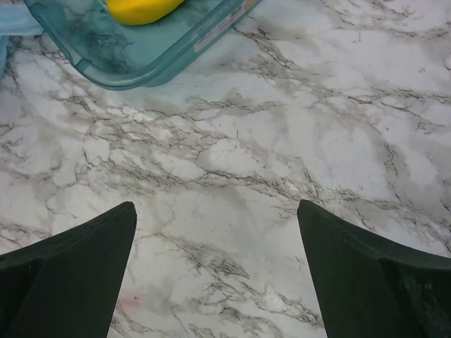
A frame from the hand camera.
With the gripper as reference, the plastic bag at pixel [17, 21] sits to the left.
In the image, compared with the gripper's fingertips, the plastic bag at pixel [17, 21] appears higher.
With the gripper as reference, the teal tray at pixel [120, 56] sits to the left.
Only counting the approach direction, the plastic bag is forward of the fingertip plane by 30.3 centimeters.
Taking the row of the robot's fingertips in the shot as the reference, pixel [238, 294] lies below it.
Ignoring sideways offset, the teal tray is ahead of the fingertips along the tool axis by 30.5 centimeters.
